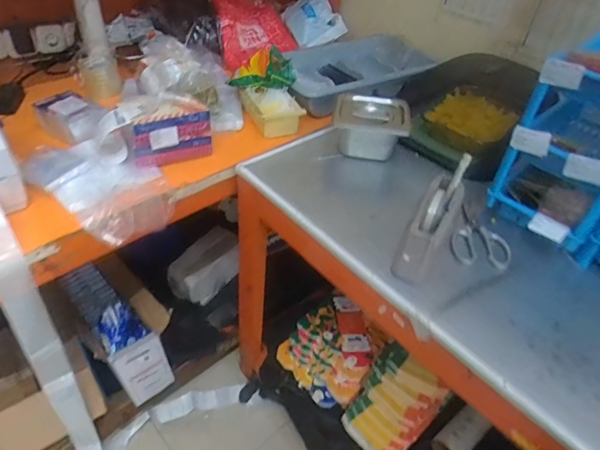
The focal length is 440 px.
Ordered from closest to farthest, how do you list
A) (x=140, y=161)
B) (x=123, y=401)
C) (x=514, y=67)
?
(x=140, y=161)
(x=514, y=67)
(x=123, y=401)

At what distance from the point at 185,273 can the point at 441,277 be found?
3.244ft

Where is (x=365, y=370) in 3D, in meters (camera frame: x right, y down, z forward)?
(0.194, 0.430, 1.299)

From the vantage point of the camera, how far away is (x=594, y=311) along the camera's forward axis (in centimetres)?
75.2

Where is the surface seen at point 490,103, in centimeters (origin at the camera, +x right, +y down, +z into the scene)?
(52.2, -33.1, 120.3)

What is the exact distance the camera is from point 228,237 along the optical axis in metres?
1.601

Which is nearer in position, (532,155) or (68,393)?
(532,155)

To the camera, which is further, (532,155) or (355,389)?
(355,389)

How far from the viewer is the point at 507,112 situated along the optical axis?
3.868 ft

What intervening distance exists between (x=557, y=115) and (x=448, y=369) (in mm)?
571

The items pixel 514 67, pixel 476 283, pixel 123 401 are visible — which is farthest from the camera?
pixel 123 401

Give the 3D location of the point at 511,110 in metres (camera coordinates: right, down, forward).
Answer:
(0.566, -0.306, 1.179)

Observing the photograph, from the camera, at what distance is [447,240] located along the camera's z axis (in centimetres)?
83.6

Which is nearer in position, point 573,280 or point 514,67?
point 573,280

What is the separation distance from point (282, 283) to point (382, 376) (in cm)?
44.8

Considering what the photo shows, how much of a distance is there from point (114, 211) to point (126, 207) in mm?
23

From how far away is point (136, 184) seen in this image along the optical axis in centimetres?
94.0

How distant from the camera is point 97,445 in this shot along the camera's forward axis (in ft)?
3.843

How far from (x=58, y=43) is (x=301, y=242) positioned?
1.068 metres

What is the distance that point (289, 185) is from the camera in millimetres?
989

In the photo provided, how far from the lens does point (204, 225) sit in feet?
5.086

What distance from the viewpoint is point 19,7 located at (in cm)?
123.1

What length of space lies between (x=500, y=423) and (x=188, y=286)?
1085 millimetres
